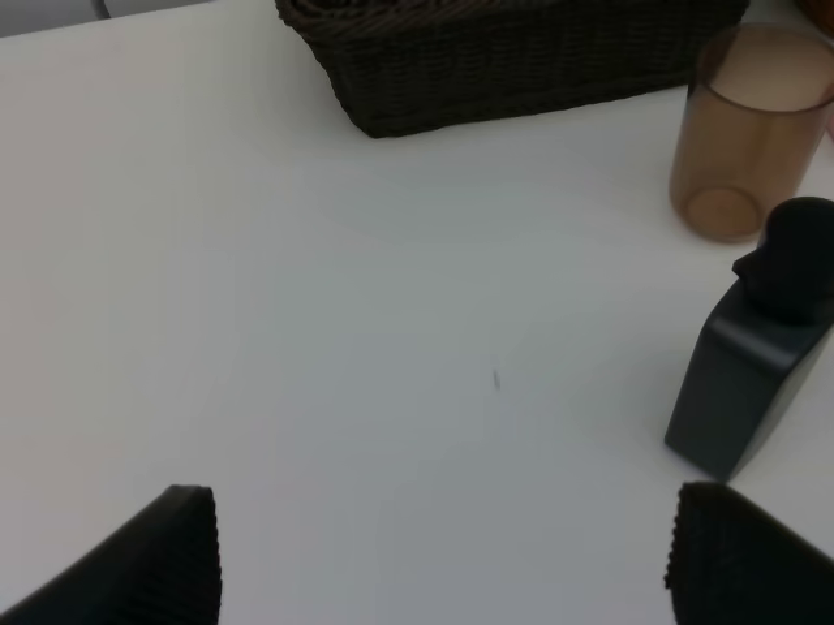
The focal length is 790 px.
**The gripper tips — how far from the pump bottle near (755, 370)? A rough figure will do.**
20 centimetres

